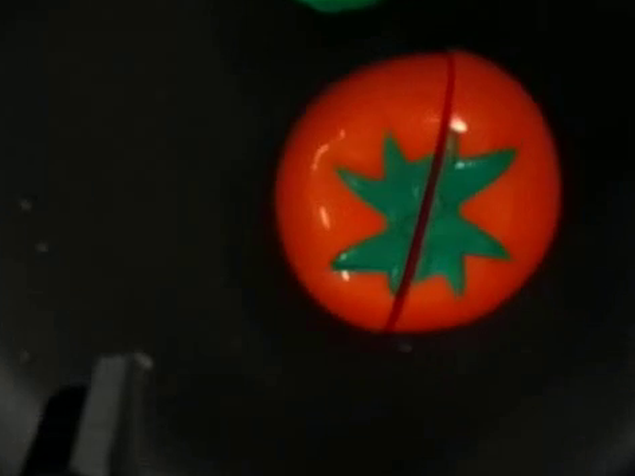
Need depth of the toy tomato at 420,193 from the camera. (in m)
From where the picture was taken, the toy tomato at 420,193 is about 0.19 meters away.
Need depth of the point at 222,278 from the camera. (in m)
From where the picture was taken, the point at 222,278 is about 0.24 meters away.
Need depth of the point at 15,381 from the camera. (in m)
From where the picture was taken, the point at 15,381 is about 0.25 meters away.
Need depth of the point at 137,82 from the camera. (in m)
From where the picture was taken, the point at 137,82 is about 0.23 meters away.
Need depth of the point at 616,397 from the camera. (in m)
From where the picture was taken, the point at 616,397 is about 0.23 meters away.
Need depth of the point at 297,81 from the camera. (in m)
From where the picture was taken, the point at 297,81 is about 0.23 meters away.
